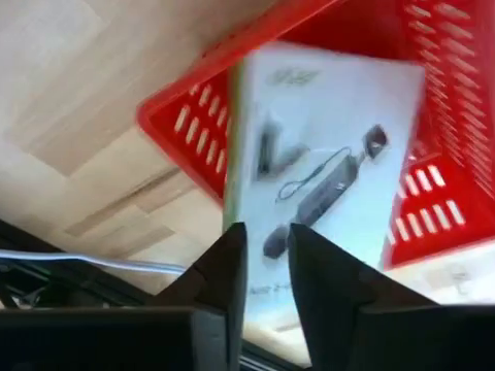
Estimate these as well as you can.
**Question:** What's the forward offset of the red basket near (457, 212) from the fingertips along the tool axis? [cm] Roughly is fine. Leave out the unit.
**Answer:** 7

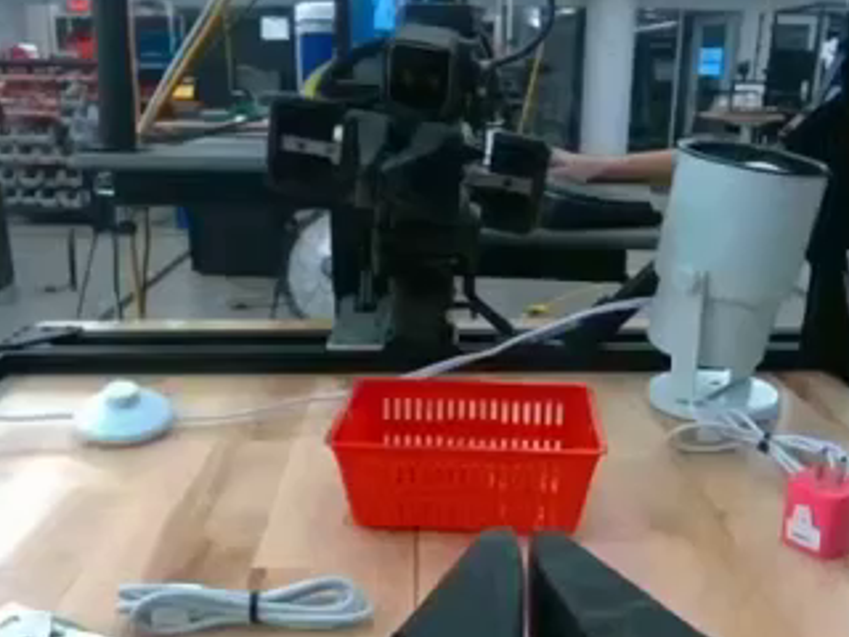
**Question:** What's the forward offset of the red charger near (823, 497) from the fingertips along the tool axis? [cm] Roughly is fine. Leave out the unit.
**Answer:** 34

